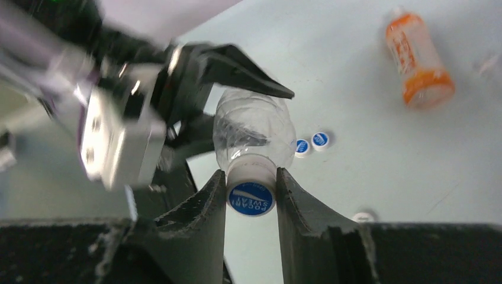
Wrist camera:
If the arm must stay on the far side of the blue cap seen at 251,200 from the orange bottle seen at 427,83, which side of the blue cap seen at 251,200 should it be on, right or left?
Left
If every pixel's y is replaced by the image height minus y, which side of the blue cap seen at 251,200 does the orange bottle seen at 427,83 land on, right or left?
Right
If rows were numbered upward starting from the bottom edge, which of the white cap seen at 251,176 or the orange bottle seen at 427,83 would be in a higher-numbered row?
The orange bottle
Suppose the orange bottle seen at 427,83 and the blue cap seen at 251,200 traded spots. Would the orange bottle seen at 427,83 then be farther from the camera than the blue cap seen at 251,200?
No
